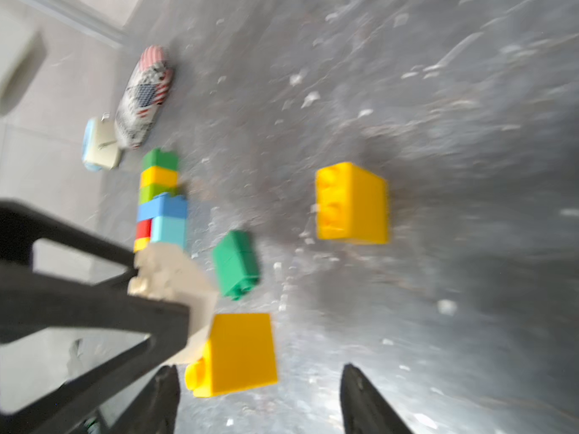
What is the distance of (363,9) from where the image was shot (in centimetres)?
18.3

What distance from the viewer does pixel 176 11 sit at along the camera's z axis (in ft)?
1.357

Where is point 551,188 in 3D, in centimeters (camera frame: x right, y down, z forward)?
(9.6, -1.0, 11.6)

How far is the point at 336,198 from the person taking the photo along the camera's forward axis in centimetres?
13.1

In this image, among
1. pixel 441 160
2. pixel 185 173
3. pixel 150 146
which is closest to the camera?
pixel 441 160

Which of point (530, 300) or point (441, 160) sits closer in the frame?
point (530, 300)

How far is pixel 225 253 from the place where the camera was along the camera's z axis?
0.225 meters

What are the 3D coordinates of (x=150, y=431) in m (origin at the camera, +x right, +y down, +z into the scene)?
(-0.037, 0.052, 0.071)

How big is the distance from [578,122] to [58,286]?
0.184 meters

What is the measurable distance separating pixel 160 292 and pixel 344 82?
0.159 metres

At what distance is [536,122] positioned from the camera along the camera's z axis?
0.121 m

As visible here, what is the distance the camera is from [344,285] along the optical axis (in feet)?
0.549

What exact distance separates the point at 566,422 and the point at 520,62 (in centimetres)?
12.6

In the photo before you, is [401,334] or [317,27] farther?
[317,27]

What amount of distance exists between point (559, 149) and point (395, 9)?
4.30 inches

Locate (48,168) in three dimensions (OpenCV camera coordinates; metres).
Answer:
(-0.527, -0.100, 0.568)

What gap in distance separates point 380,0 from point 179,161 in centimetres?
26.0

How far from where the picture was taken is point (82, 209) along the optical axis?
610 mm

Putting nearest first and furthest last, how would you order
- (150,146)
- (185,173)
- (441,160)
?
(441,160) → (185,173) → (150,146)

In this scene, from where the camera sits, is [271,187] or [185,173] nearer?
[271,187]

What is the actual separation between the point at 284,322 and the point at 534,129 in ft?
0.520

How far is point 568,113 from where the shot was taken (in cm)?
11.5

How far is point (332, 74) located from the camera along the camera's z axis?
0.193m
